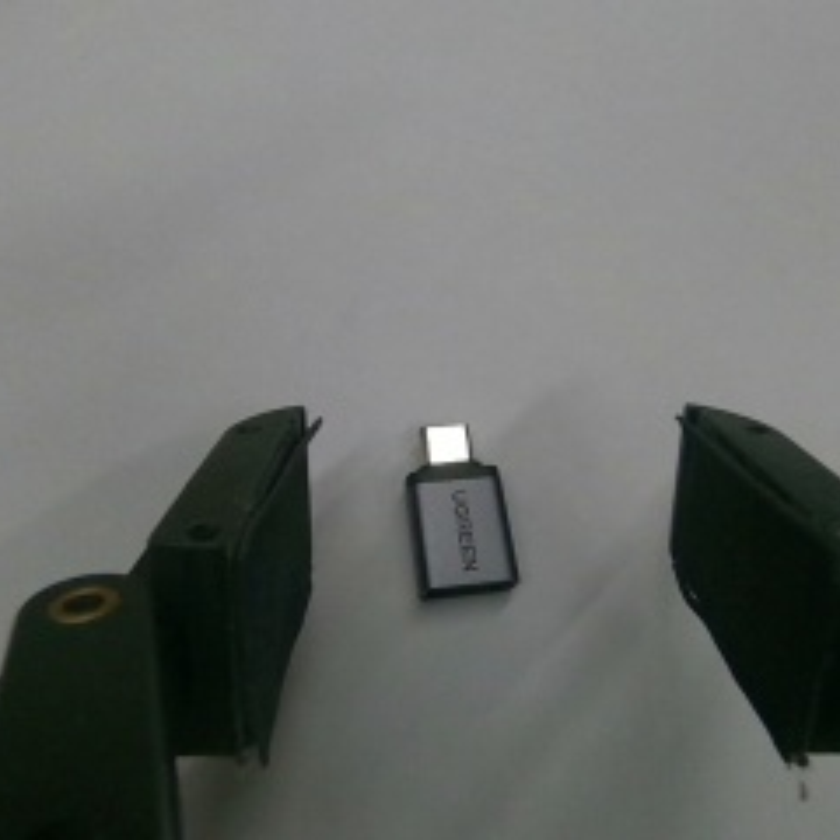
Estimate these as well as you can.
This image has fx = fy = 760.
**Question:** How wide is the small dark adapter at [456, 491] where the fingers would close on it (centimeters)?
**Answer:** 1.4 centimeters

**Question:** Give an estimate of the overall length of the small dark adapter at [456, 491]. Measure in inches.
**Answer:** 1.0 inches

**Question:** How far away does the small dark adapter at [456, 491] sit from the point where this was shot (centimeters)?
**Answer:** 11.4 centimeters

